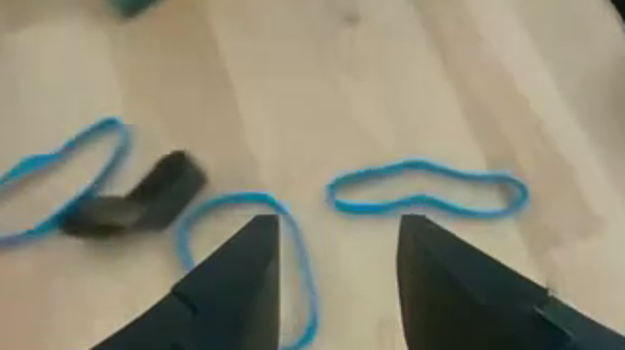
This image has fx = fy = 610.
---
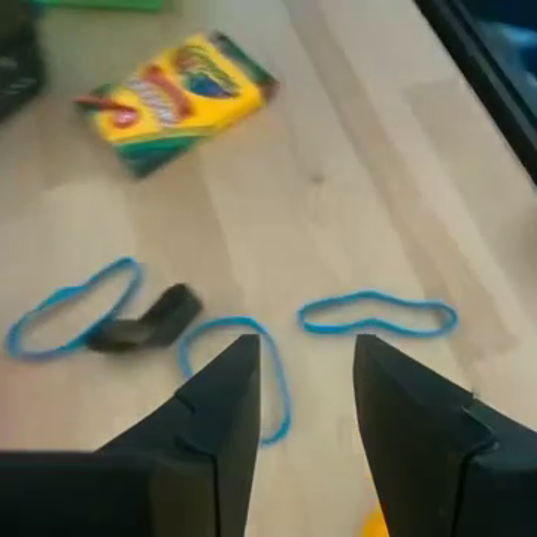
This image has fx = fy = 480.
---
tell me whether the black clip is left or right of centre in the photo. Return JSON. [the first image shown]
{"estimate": "left"}
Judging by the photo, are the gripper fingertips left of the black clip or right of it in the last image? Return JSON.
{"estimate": "right"}
